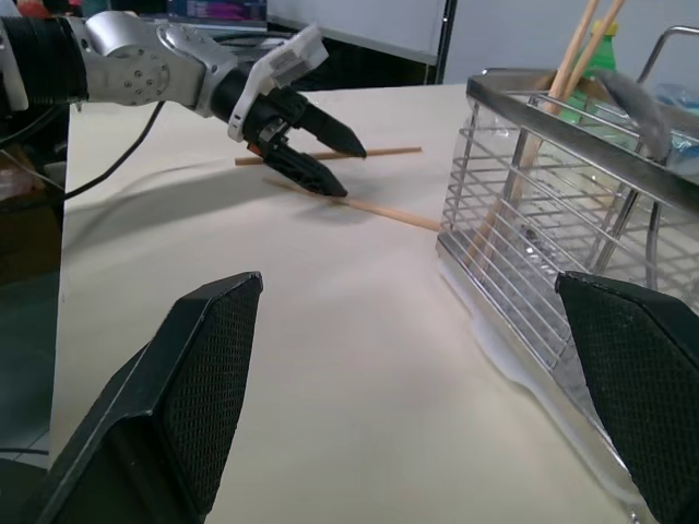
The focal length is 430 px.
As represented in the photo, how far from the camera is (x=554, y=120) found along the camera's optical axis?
192mm

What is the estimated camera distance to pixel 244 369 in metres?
0.087

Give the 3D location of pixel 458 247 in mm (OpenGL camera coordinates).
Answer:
(79, 10, -296)

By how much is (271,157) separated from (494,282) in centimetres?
22.6

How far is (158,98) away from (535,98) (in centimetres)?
29.0

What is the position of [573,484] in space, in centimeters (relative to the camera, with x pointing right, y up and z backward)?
(10.6, -10.2, -19.6)

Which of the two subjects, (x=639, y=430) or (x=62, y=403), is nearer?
(x=639, y=430)

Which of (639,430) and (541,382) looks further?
(541,382)

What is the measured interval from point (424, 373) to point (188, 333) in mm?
199

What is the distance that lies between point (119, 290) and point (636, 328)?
296 millimetres

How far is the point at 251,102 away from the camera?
36.1 centimetres

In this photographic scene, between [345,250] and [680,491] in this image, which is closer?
[680,491]

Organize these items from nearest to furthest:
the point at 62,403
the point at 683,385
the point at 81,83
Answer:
the point at 683,385, the point at 62,403, the point at 81,83

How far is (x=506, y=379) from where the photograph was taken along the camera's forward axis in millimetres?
246

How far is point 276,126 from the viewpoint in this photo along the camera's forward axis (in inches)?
14.72

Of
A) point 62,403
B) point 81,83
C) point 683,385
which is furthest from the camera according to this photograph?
point 81,83

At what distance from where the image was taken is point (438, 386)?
239mm

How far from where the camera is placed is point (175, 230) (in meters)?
0.350

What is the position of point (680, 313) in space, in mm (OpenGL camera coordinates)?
(56, -9, -71)

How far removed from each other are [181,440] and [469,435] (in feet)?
0.609

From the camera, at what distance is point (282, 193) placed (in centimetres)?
41.3

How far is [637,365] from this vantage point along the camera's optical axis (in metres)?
0.073
